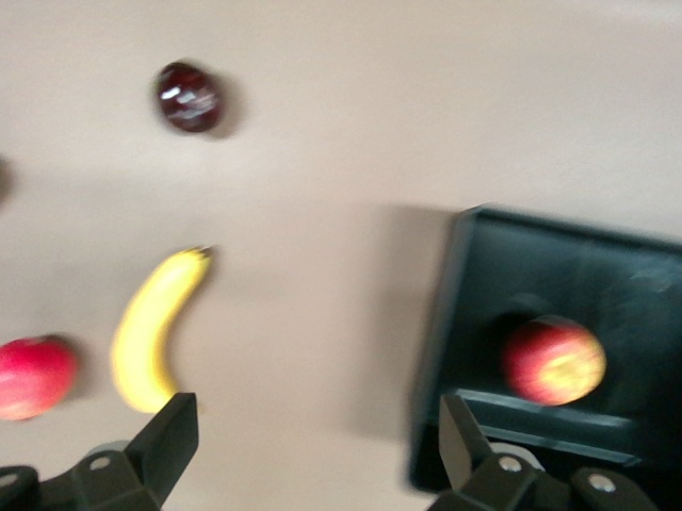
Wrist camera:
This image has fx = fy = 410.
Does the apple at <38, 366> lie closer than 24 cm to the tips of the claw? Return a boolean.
False
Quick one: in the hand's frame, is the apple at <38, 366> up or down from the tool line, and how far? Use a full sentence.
In the end effector's frame, the vertical correction needed to align with the apple at <38, 366> is 6.3 cm down.
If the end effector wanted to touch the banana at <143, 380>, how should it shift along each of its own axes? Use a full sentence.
The fingertips will meet the banana at <143, 380> after a gripper-frame move of 19.3 cm to the left, 8.1 cm down and 24.2 cm forward.
